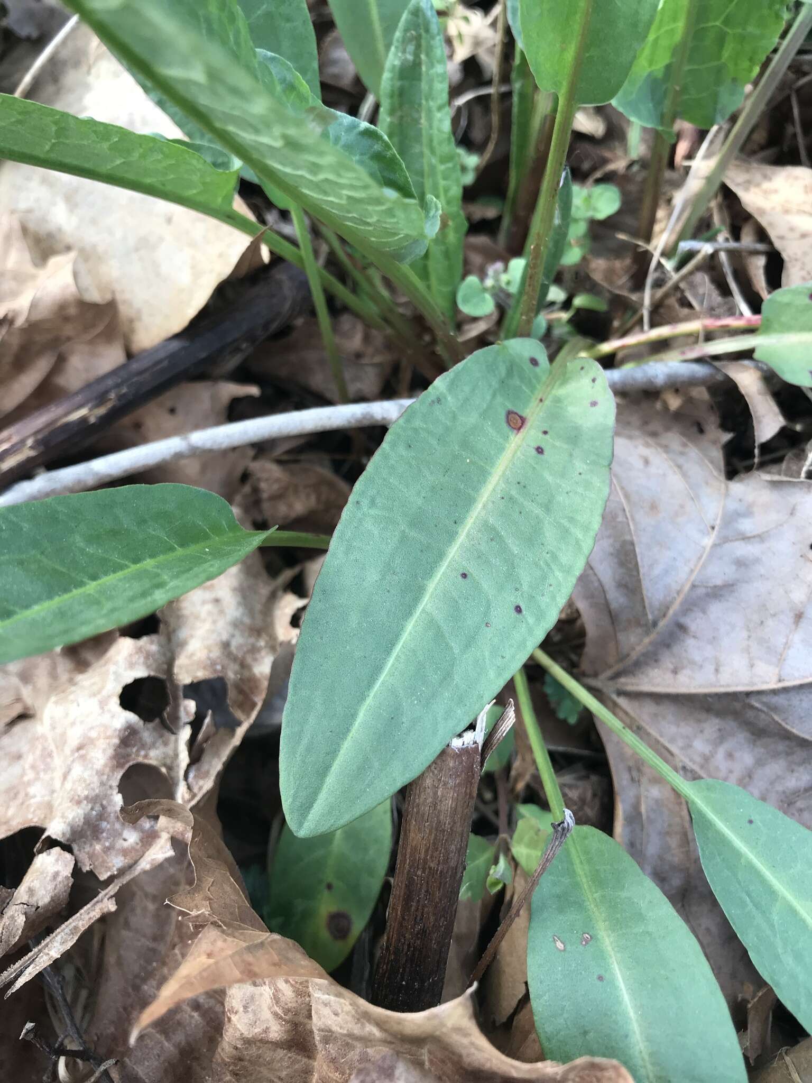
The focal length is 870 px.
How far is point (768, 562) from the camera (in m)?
0.191
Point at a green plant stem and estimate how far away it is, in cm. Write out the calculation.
Position in the image: (545, 216)
Edge pixels: (519, 335), (579, 64)
Apparent size = √((579 - 519)² + (335 - 64)²) = 278 px
Physical size ≈ 5.8 cm
Distance from the camera = focal length · physical size / apparent size = 870 · 5.8 / 278 = 18.2 cm
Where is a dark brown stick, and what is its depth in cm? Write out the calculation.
Position in the image: (426, 882)
Edge pixels: (400, 1009), (472, 734)
Apparent size = √((472 - 400)² + (1009 - 734)²) = 284 px
Physical size ≈ 4.9 cm
Distance from the camera = focal length · physical size / apparent size = 870 · 4.9 / 284 = 15.0 cm
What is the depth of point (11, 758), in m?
0.185
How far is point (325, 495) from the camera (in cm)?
22.9
